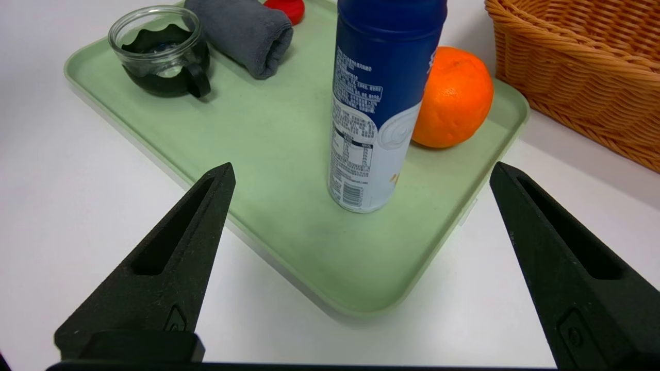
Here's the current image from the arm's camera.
Input: What distance is the can seen at (379, 103) from the camera at?
[1] 6.2 inches
[2] 9.7 inches
[3] 15.2 inches
[4] 23.9 inches
Output: [1] 6.2 inches
Input: What depth does the camera see the tray seen at (268, 134) at?
[1] 5.4 inches
[2] 2.5 inches
[3] 11.5 inches
[4] 24.7 inches
Output: [3] 11.5 inches
Input: please estimate depth for the spot at (322, 187)
[1] 19.1 inches
[2] 10.4 inches
Output: [2] 10.4 inches
Input: How far away does the orange seen at (454, 98) sit from the point where this was shot?
[1] 5.9 inches
[2] 3.7 inches
[3] 14.4 inches
[4] 9.2 inches
Output: [4] 9.2 inches
Input: Tell me the distance between the camera and the spot at (462, 292).
[1] 40.9 inches
[2] 18.9 inches
[3] 8.8 inches
Output: [3] 8.8 inches
Input: Which is closer: the spot at (503, 260), the spot at (536, 228)?
[1] the spot at (536, 228)
[2] the spot at (503, 260)
Output: [1] the spot at (536, 228)
